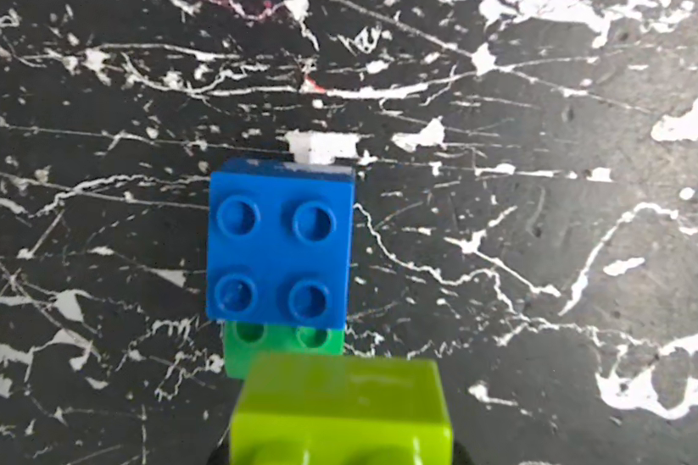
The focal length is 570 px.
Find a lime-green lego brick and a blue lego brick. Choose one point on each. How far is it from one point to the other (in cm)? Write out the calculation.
Lime-green lego brick: at (338, 431), depth ~ 8.0 cm
Blue lego brick: at (282, 205), depth ~ 12.3 cm
Offset across the image ~ 2.9 cm
Depth offset = 12.3 - 8.0 = 4.3 cm
Total distance = sqrt(offset across the image**2 + depth offset**2) = sqrt(2.9**2 + 4.3**2) = 5.2 cm
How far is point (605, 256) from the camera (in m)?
0.161
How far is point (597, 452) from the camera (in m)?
0.170
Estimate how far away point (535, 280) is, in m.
0.163
